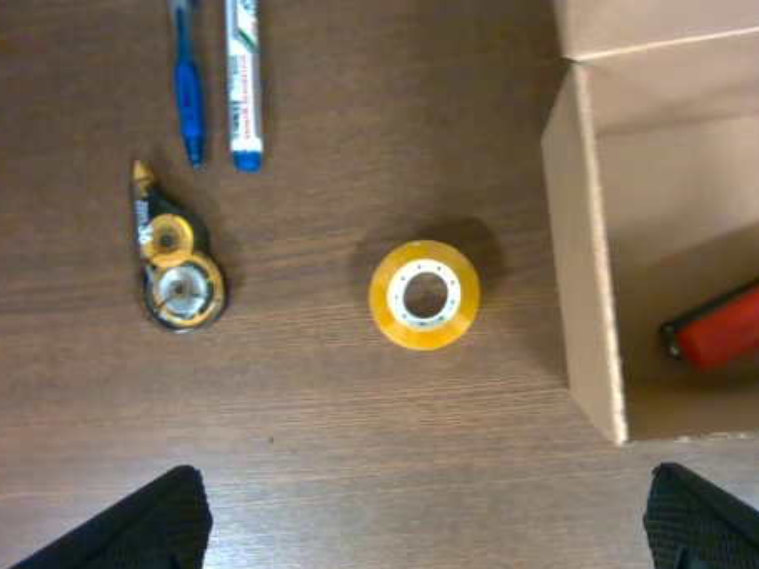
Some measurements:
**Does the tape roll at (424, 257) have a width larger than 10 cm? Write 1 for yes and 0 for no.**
0

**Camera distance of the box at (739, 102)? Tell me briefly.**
Depth: 25.2 cm.

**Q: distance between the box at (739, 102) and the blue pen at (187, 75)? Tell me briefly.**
Straight line: 28.1 cm.

